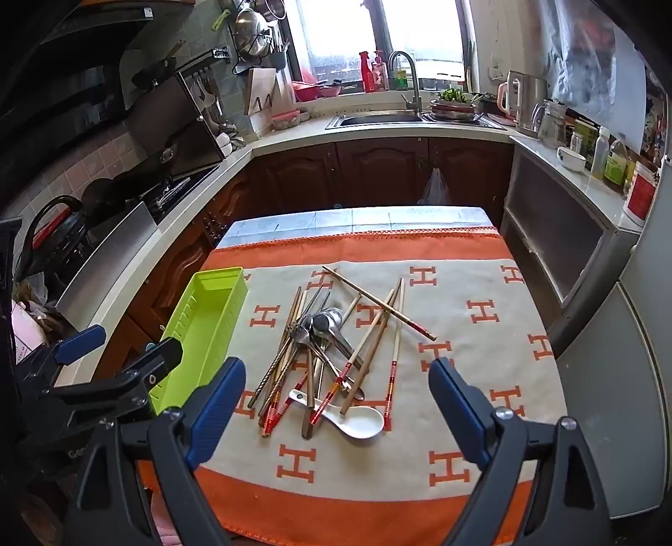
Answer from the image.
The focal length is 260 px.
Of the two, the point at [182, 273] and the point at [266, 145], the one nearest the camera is the point at [182, 273].
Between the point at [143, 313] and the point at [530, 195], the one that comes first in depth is the point at [143, 313].
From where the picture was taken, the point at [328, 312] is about 37.4 cm away.
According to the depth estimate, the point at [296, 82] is 109.5 cm from the camera.
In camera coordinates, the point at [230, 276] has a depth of 43.4 cm.
